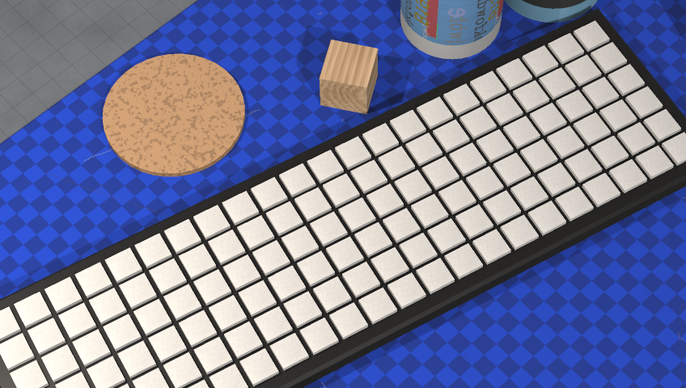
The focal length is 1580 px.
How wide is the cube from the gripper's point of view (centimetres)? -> 3.5cm
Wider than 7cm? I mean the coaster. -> yes
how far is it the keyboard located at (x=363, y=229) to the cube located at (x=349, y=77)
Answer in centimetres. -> 10.0cm
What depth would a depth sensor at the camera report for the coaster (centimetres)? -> 97.3cm
